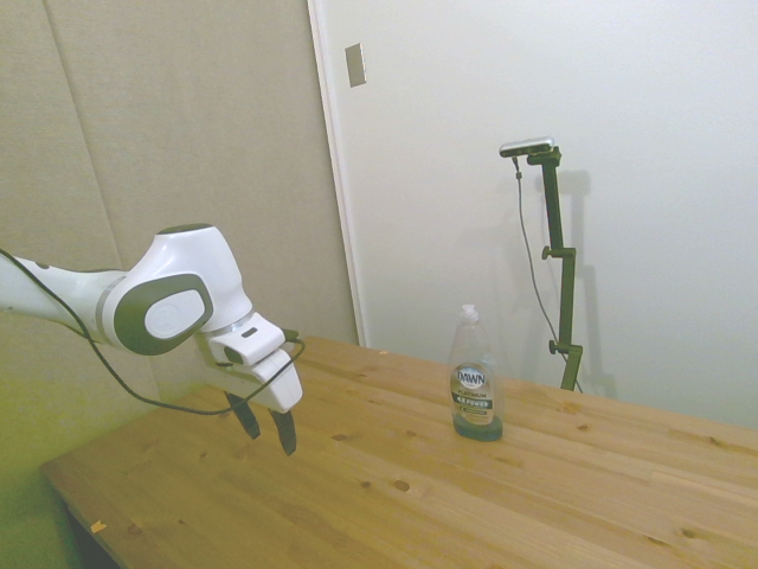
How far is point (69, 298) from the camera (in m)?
0.555
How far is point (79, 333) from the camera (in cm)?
58.3
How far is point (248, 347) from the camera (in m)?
0.577
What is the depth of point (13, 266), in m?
0.503
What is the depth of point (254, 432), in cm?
72.9
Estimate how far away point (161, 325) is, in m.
0.515
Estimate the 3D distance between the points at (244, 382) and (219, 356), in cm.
6.0
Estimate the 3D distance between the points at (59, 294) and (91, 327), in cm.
5.3
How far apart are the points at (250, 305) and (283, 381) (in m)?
0.113
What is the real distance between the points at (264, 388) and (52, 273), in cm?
28.2
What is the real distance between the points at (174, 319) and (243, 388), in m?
0.169
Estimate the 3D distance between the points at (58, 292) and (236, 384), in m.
0.247
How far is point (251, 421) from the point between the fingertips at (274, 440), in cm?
4.8
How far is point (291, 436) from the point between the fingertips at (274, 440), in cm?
5.5
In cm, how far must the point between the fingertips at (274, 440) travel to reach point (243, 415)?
6.1
